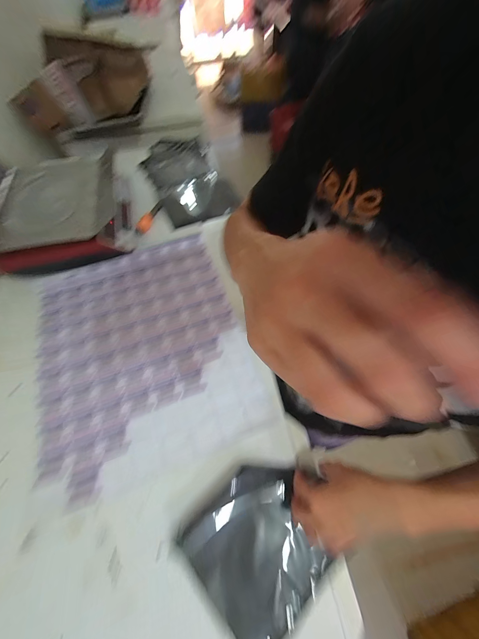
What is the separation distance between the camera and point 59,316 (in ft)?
1.851

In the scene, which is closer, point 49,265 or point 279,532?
point 279,532

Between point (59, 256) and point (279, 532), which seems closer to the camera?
point (279, 532)

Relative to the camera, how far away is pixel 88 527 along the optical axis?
0.372 metres

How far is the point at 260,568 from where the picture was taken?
1.197 feet

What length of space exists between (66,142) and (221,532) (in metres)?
1.394

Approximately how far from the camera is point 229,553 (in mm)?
364

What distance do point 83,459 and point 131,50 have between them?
1539mm

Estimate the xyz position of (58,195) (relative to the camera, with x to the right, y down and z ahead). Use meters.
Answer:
(-0.507, -0.346, 0.660)

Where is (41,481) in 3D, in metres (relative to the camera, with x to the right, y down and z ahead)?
(-0.343, 0.280, 0.409)

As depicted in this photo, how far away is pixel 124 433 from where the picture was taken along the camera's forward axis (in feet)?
1.454

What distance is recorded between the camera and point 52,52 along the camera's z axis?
3.211ft

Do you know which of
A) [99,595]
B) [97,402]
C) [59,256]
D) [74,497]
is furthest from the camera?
[59,256]

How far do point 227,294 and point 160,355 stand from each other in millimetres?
212

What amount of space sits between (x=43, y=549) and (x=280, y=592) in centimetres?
36.3

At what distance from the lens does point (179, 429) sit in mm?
447

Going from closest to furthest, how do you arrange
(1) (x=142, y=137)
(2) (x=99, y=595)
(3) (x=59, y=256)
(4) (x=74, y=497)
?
(2) (x=99, y=595)
(4) (x=74, y=497)
(3) (x=59, y=256)
(1) (x=142, y=137)

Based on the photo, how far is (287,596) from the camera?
1.141 ft

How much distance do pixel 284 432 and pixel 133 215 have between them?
27.61 inches

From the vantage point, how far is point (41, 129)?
899 mm

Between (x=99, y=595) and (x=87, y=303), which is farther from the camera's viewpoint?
(x=87, y=303)

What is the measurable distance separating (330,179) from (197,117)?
145.3 centimetres

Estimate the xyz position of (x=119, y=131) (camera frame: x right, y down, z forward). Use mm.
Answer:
(-488, -767, 961)
